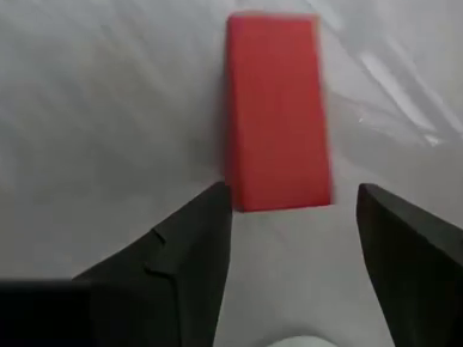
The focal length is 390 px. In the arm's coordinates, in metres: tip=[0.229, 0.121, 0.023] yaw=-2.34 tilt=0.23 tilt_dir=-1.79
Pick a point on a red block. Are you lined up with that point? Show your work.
Red block: pixel (278, 152)
Going straight down, the gripper lands at: (298, 199)
Offset right in the image ~ -0.005 m
Offset up in the image ~ 0.013 m
Image right, in the arm's axes = (cos(yaw), sin(yaw)) = (cos(-2.34), sin(-2.34)) = (-0.696, -0.718)
Image up, in the arm's axes = (-sin(yaw), cos(yaw)) = (0.718, -0.696)
Move = offset right * image right + offset up * image up = -0.005 * (-0.696, -0.718) + 0.013 * (0.718, -0.696) = (0.013, -0.005) m
Target = tip + move = (0.229, 0.121) + (0.013, -0.005) = (0.242, 0.116) m
Length of the move = sqrt(0.013**2 + (-0.005)**2) = 0.014 m
Lined up (within 0.02 m)? 0.014 < 0.02, so yes
